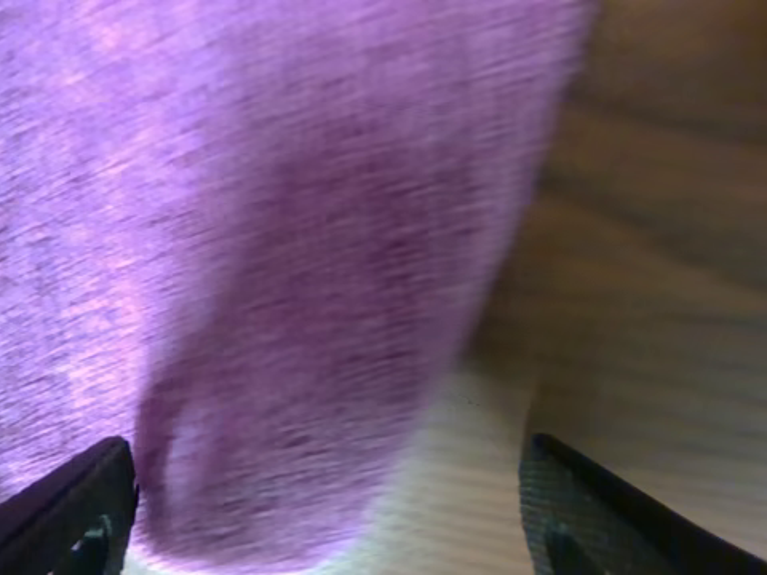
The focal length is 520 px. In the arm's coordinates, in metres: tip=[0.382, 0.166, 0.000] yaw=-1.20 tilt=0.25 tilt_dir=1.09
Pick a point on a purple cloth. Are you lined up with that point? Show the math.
Purple cloth: pixel (171, 198)
Where the gripper would land: (328, 449)
Offset right in the image ~ -0.028 m
Offset up in the image ~ 0.049 m
Image right, in the arm's axes = (cos(yaw), sin(yaw)) = (cos(-1.20), sin(-1.20)) = (0.362, -0.932)
Image up, in the arm's axes = (-sin(yaw), cos(yaw)) = (0.932, 0.362)
Move = offset right * image right + offset up * image up = -0.028 * (0.362, -0.932) + 0.049 * (0.932, 0.362) = (0.036, 0.044) m
Goal = tip + move = (0.382, 0.166) + (0.036, 0.044) = (0.418, 0.210) m
Length of the move = sqrt(0.036**2 + 0.044**2) = 0.057 m
Lined up (within 0.02 m)? 0.057 >= 0.02, so no
